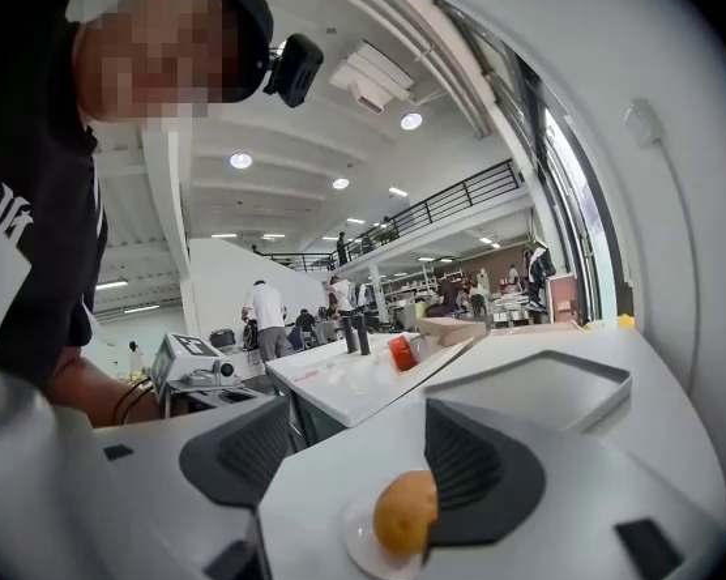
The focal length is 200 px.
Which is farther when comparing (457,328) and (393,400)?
(457,328)

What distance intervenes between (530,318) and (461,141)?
14.891 feet

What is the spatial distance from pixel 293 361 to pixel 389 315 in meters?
5.571

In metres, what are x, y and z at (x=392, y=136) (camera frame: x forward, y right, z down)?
(4.562, 0.822, -4.092)

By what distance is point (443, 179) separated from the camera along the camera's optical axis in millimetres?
4782

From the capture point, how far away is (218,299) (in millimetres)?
3866

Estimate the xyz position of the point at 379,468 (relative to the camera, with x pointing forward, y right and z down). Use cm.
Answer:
(24.4, 3.0, 28.1)

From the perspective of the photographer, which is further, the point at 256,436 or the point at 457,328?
the point at 457,328

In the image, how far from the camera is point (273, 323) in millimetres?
2331

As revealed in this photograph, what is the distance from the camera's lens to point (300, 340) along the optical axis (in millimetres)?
3268

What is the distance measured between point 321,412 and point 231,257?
5.205 m

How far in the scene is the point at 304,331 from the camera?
156.35 inches

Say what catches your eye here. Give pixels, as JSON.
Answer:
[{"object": "plate", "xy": [364, 553]}, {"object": "food", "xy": [404, 511]}]

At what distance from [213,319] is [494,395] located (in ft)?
16.055

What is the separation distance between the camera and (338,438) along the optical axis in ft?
1.102

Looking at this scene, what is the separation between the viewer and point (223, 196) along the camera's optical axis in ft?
15.336

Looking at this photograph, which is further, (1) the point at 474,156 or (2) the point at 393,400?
(1) the point at 474,156

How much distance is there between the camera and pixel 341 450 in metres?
0.299
